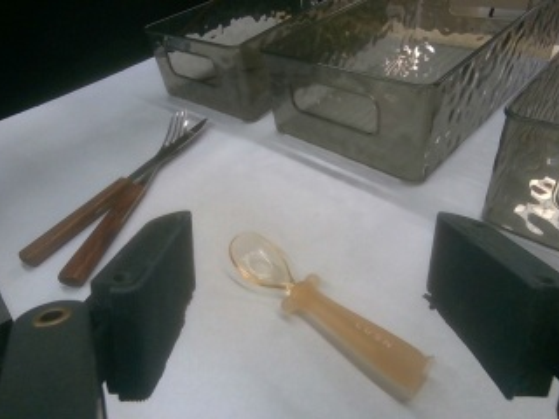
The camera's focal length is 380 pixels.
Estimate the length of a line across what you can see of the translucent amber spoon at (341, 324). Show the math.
True span: about 14.0 cm
Opposite edges: (232, 243), (421, 384)
Apparent span = sqrt((421 - 232)^2 + (384 - 243)^2) = 236 px
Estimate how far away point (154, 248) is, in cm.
7.9
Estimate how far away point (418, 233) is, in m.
0.242
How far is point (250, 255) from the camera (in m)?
0.249
